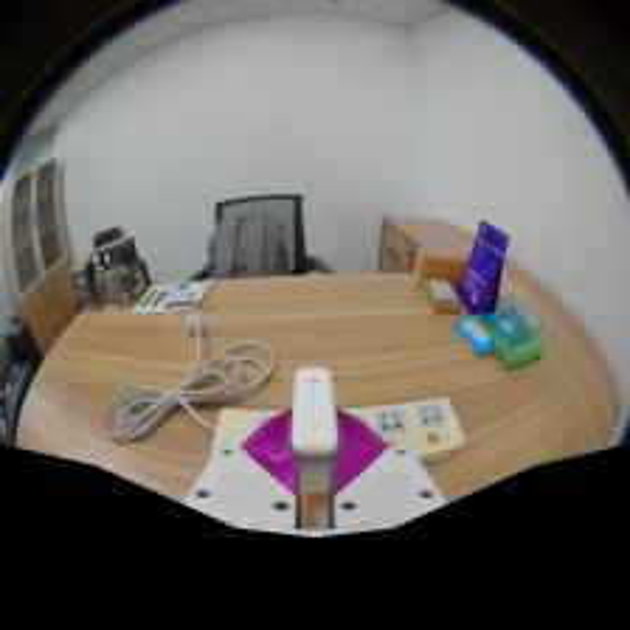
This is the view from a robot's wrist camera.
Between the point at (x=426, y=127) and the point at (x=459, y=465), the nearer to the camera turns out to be the point at (x=459, y=465).
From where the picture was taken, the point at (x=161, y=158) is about 115.1 cm away.
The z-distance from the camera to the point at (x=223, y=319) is 45.1 cm.
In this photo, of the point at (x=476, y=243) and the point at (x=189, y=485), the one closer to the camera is the point at (x=189, y=485).
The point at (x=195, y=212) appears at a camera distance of 141.1 cm.
